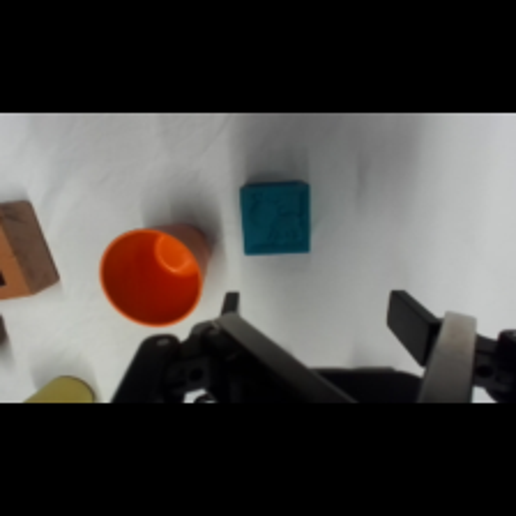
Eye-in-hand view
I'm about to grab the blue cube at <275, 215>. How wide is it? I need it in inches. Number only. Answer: 2.1
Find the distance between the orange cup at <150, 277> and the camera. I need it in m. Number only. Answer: 0.260
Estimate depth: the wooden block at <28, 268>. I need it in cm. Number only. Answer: 25.9
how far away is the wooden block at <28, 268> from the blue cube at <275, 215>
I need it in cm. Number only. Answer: 23.5
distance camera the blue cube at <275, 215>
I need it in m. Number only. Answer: 0.220
